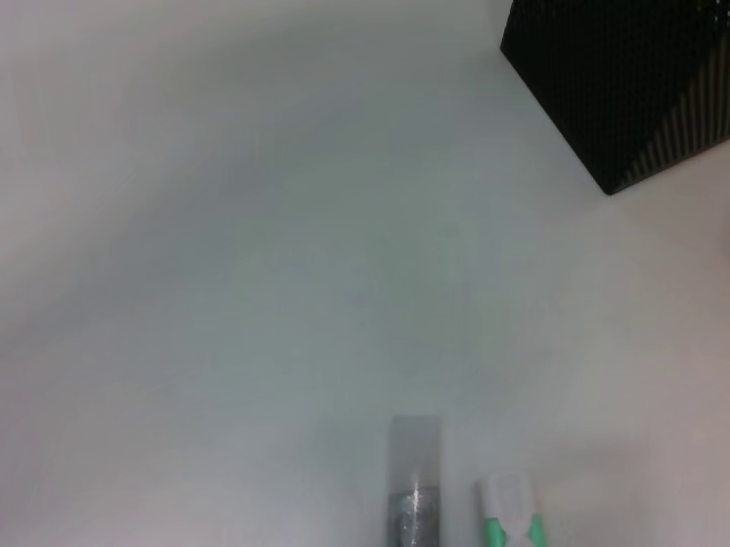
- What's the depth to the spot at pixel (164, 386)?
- 213mm.
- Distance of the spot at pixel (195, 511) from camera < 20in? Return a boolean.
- True
